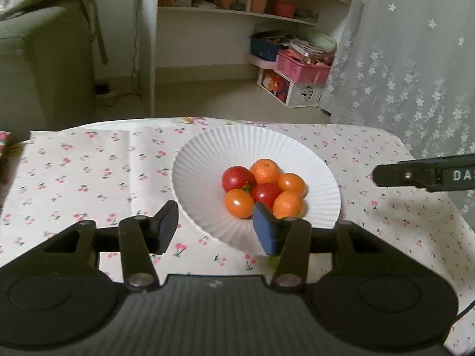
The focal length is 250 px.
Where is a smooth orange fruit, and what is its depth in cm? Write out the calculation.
Pixel: (266, 172)
Edge pixels: (250, 171), (279, 171)
Size in the image = 279 - 250 = 29 px
True size ≈ 3.8 cm
Depth = focal length · true size / size in the image = 250 · 3.8 / 29 = 32.8 cm
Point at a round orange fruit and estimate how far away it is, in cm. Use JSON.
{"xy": [290, 183], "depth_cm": 28.8}
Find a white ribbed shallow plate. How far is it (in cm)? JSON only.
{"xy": [199, 164], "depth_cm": 31.6}
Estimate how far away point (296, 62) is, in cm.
111.0
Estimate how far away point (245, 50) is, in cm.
138.8
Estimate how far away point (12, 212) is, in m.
0.237
